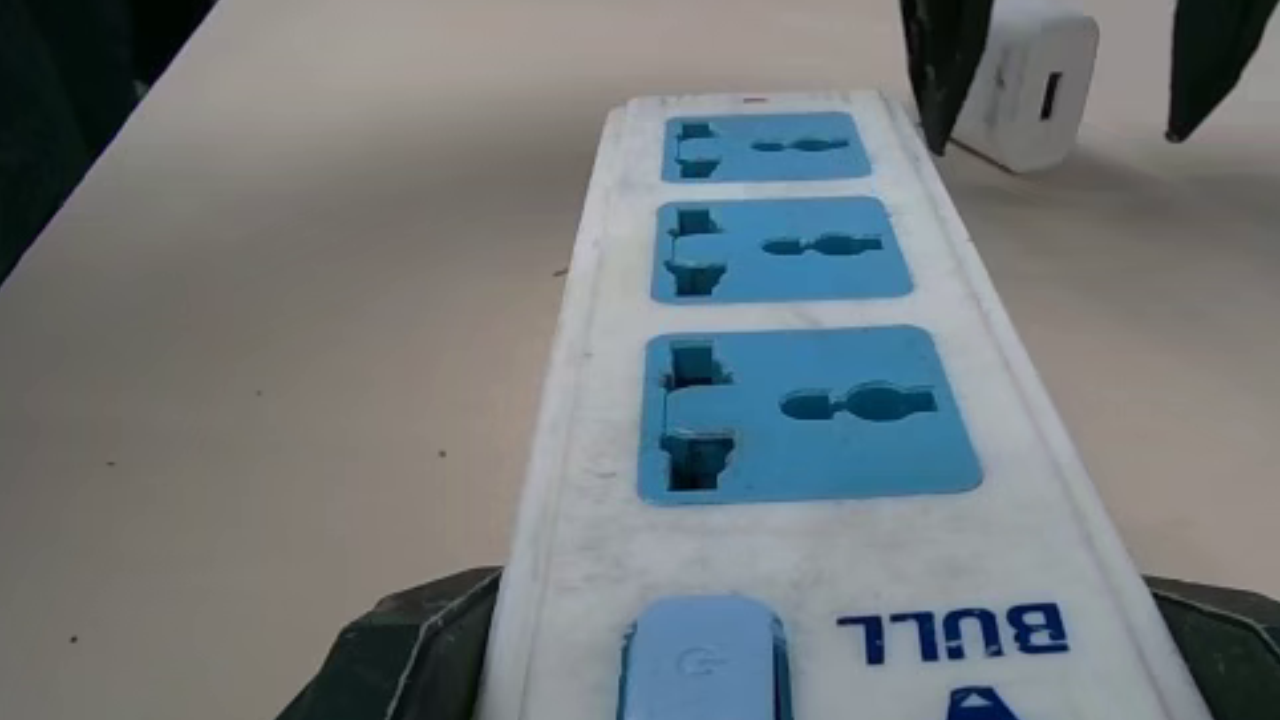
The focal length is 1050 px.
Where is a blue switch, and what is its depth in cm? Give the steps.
Location: (705, 657)
Edge pixels: (622, 704), (779, 704)
Size in the image = 779 − 622 = 157 px
Actual size ≈ 1.0 cm
Distance from the camera = focal length × actual size ÷ size in the image = 1050 × 1.0 ÷ 157 = 6.7 cm
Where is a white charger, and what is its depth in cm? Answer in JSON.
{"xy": [1023, 107], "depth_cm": 24.8}
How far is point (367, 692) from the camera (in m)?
0.067
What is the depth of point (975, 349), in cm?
11.2
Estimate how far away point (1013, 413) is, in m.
0.101
